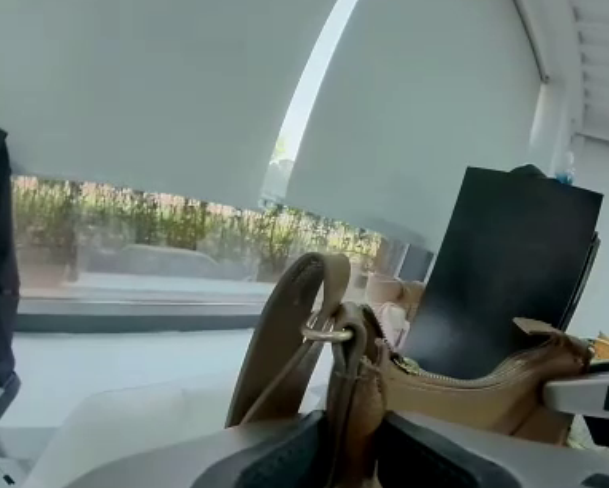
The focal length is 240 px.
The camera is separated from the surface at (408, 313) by 76.5 centimeters.
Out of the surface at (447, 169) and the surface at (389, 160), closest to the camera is the surface at (389, 160).
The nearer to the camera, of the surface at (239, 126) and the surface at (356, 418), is the surface at (356, 418).
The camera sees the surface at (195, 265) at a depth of 88.1 centimeters.
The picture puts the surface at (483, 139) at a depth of 102.0 centimeters.
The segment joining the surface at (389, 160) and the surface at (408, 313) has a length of 53.0 centimeters.
